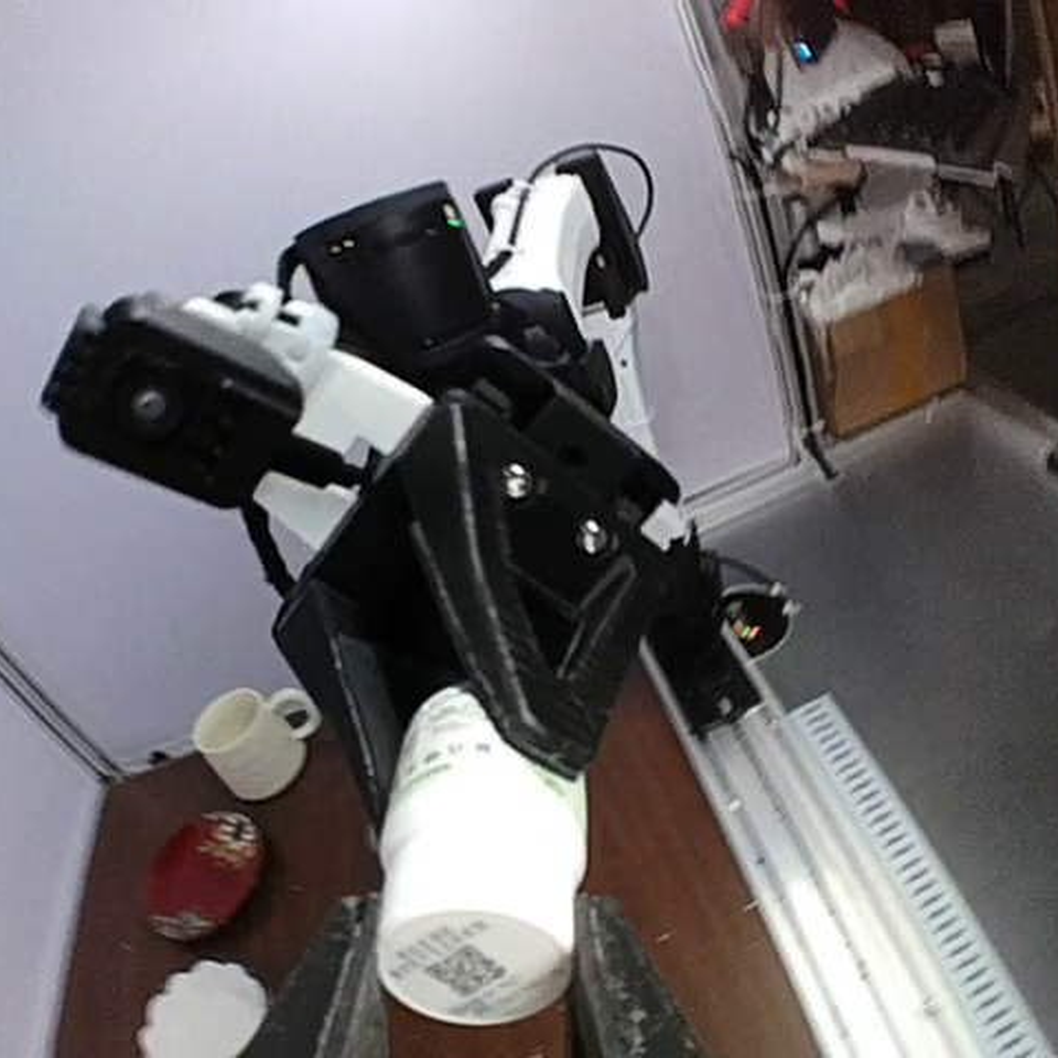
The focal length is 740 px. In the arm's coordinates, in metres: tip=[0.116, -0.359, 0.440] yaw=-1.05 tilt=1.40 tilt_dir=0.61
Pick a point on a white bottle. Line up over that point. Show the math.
White bottle: at (483, 847)
Going straight down, the gripper lands at: (475, 934)
Offset right in the picture ≈ 0.010 m
Offset up in the picture ≈ 0.003 m
Picture right, in the arm's axes = (cos(yaw), sin(yaw)) = (cos(-1.05), sin(-1.05)) = (0.498, -0.867)
Picture up, in the arm's axes = (-sin(yaw), cos(yaw)) = (0.867, 0.498)
Move = offset right * picture right + offset up * picture up = 0.010 * (0.498, -0.867) + 0.003 * (0.867, 0.498) = (0.008, -0.007) m
Goal = tip + move = (0.116, -0.359) + (0.008, -0.007) = (0.124, -0.366) m
Length of the move = sqrt(0.008^2 + (-0.007)^2) = 0.011 m
Lined up to begin with (within 0.02 m)? 0.011 < 0.02, so yes
